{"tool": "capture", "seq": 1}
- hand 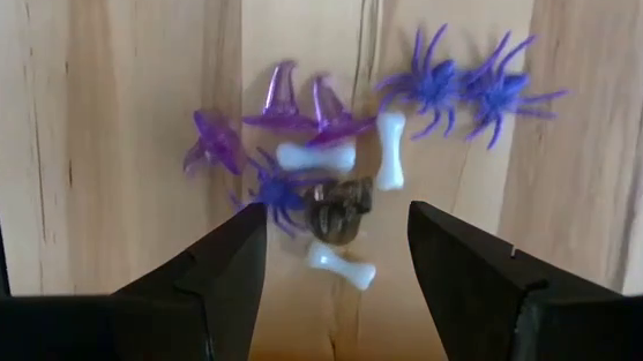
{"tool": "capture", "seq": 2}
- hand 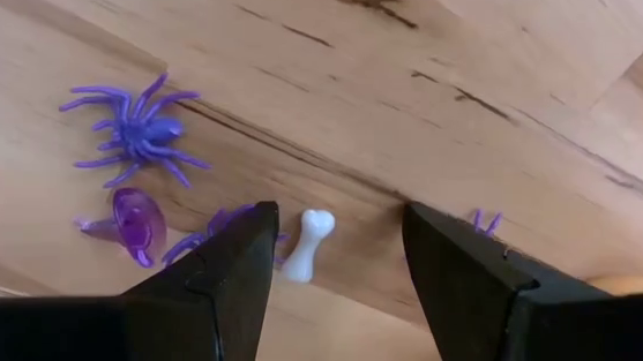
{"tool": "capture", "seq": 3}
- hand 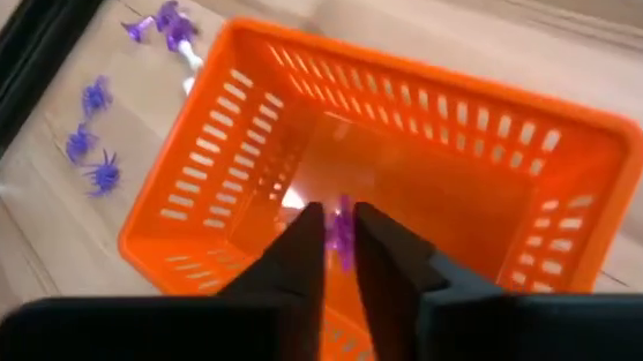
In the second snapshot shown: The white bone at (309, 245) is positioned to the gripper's left.
